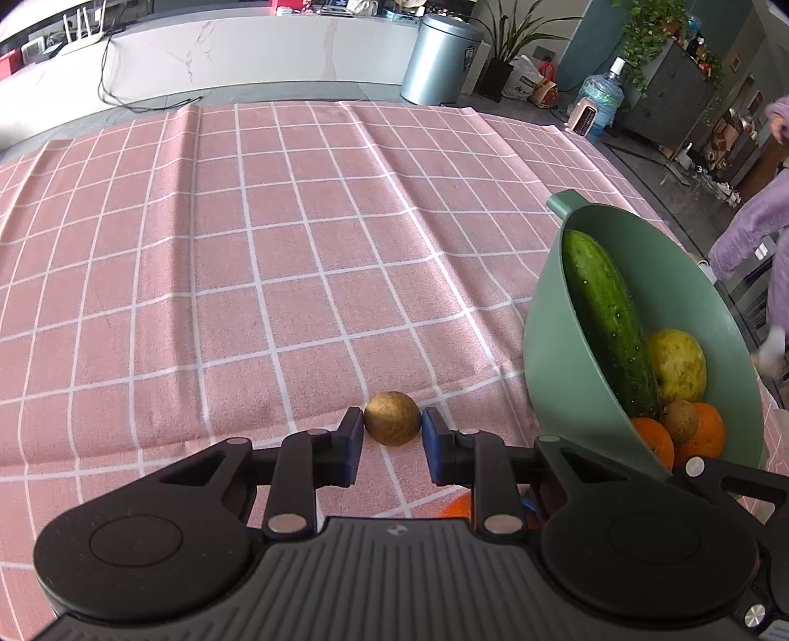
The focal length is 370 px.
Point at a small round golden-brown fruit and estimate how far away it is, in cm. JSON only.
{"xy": [393, 418], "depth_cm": 14.3}
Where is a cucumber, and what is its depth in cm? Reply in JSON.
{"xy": [608, 320], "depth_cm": 16.0}
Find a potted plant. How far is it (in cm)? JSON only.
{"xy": [508, 44], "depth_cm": 136.7}
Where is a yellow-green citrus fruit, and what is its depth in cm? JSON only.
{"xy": [677, 365], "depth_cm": 17.9}
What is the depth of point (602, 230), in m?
0.207
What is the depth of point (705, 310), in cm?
20.6
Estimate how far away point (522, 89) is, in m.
1.645
